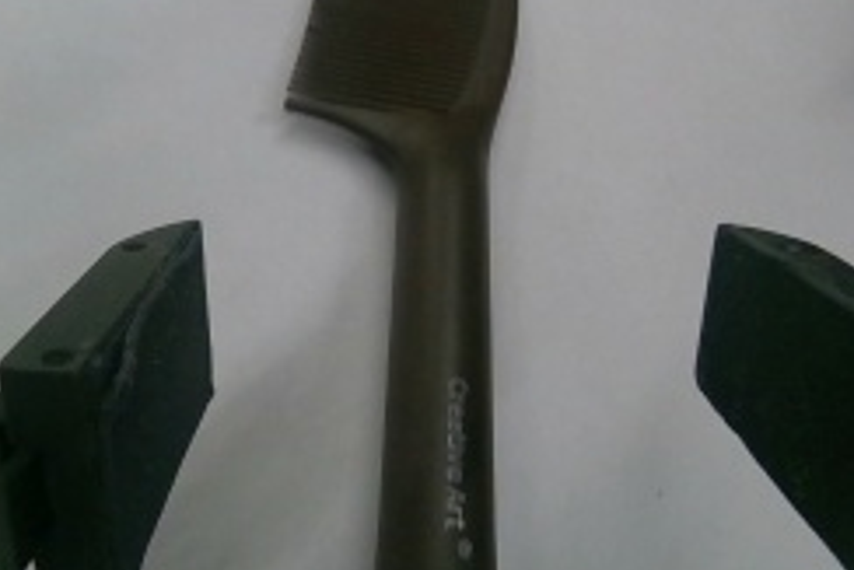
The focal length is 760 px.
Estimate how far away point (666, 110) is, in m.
0.204
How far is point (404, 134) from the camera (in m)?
0.163
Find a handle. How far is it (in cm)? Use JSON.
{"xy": [435, 536], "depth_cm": 11.3}
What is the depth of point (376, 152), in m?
0.171
